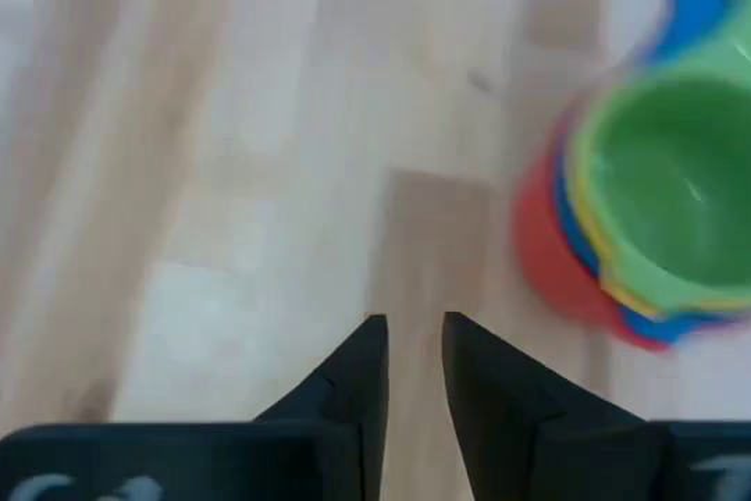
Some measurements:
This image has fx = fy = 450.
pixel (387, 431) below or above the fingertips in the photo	Below
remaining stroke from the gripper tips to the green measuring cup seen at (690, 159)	6.0 cm
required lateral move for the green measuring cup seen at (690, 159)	Right
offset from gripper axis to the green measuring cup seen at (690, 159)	Right by 10.0 cm, then up by 3.4 cm
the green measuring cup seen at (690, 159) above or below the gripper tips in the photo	Above
